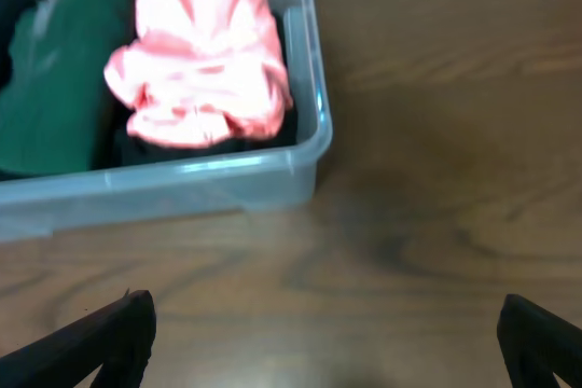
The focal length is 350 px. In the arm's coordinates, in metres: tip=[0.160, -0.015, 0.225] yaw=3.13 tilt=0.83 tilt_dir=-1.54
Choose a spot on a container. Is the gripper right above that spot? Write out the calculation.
Container: pixel (23, 205)
Spot straight below the gripper: (339, 334)
Offset right in the picture ≈ -0.228 m
Offset up in the picture ≈ 0.083 m
Picture right, in the arm's axes = (cos(yaw), sin(yaw)) = (cos(3.13), sin(3.13)) = (-1.000, 0.012)
Picture up, in the arm's axes = (-sin(yaw), cos(yaw)) = (-0.012, -1.000)
Move = offset right · picture right + offset up · picture up = -0.228 · (-1.000, 0.012) + 0.083 · (-0.012, -1.000) = (0.227, -0.086) m
New position = tip + move = (0.160, -0.015) + (0.227, -0.086) = (0.387, -0.101) m
Length of the move = √(0.227² + (-0.086)²) = 0.243 m
Lined up (within 0.02 m)? 0.243 ≥ 0.02, so no
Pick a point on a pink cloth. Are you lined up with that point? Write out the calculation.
Pink cloth: pixel (197, 74)
Spot straight below the gripper: (339, 334)
Offset right in the picture ≈ -0.096 m
Offset up in the picture ≈ 0.167 m
Picture right, in the arm's axes = (cos(yaw), sin(yaw)) = (cos(3.13), sin(3.13)) = (-1.000, 0.012)
Picture up, in the arm's axes = (-sin(yaw), cos(yaw)) = (-0.012, -1.000)
Move = offset right · picture right + offset up · picture up = -0.096 · (-1.000, 0.012) + 0.167 · (-0.012, -1.000) = (0.094, -0.168) m
New position = tip + move = (0.160, -0.015) + (0.094, -0.168) = (0.254, -0.183) m
Length of the move = √(0.094² + (-0.168)²) = 0.193 m
Lined up (within 0.02 m)? 0.193 ≥ 0.02, so no
